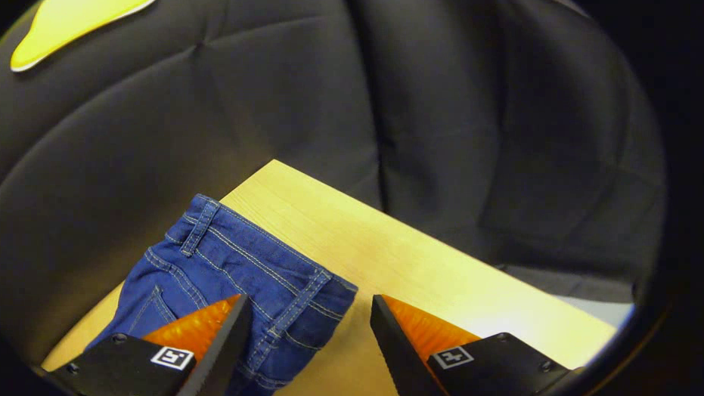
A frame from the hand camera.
Give me the depth of the spot at pixel (347, 180). Use centimetres.
Answer:
About 47.7 cm.
camera to the spot at pixel (455, 275) distance pls
Use centimetres.
Answer:
About 19.5 cm.
Estimate how far from the lens the spot at pixel (412, 275) is. Use centimetres.
Answer:
About 20.4 cm.
Can you tell how far the spot at pixel (365, 91) is from the camera (centimetres)?
Answer:
About 40.3 cm.
Estimate depth: the spot at pixel (299, 162). Use centimetres.
Answer:
About 38.3 cm.
